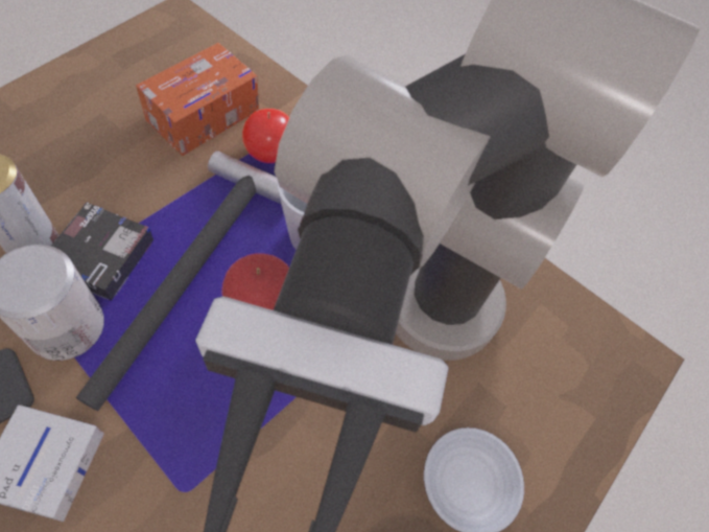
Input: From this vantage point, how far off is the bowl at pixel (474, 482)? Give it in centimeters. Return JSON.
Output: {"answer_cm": 57.7}
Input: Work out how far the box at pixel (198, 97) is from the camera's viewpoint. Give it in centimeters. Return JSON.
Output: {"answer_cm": 70.7}
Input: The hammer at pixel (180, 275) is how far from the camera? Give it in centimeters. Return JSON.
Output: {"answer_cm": 62.8}
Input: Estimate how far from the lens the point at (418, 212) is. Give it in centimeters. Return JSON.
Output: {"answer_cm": 33.7}
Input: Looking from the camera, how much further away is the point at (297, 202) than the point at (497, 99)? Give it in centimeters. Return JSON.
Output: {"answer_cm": 34.0}
